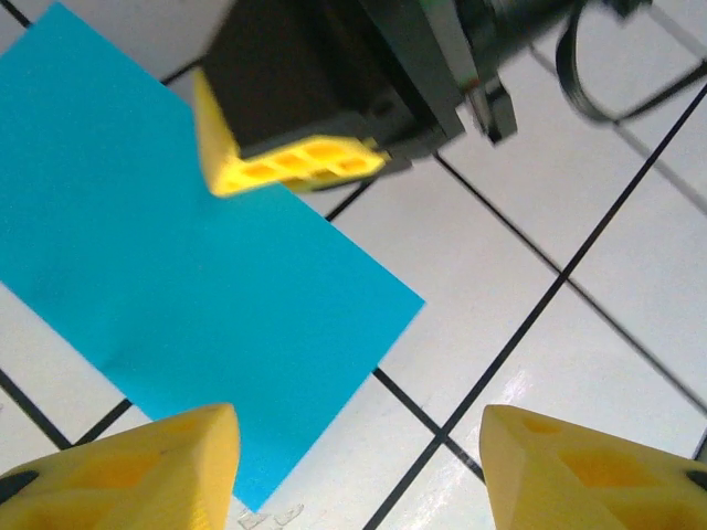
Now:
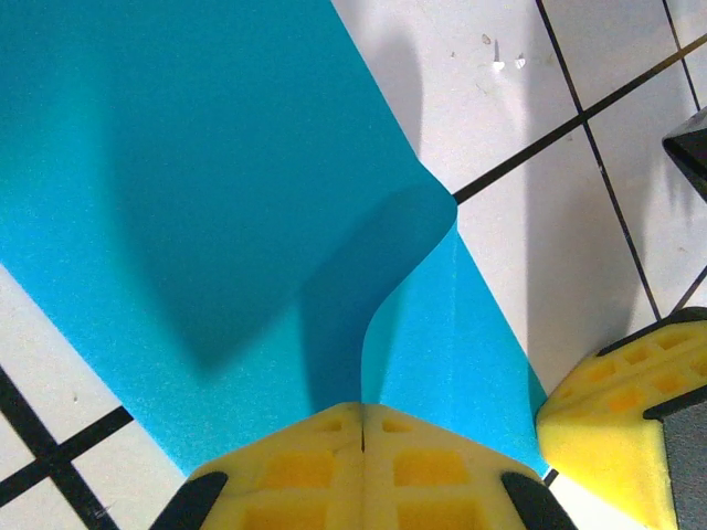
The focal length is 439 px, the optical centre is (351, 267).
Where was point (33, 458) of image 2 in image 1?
out of view
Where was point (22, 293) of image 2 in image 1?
out of view
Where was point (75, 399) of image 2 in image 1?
out of view
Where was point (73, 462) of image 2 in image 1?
out of view
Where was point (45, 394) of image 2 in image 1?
out of view
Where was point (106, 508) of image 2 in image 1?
out of view
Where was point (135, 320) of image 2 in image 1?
out of view
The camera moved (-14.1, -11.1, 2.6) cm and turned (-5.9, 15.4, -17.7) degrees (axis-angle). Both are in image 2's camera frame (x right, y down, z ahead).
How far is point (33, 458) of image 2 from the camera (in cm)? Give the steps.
In image 1: out of view, so can't triangulate
Estimated depth ~ 8.0 cm
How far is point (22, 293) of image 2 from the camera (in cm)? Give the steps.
In image 1: out of view, so can't triangulate
Estimated depth ~ 8.1 cm
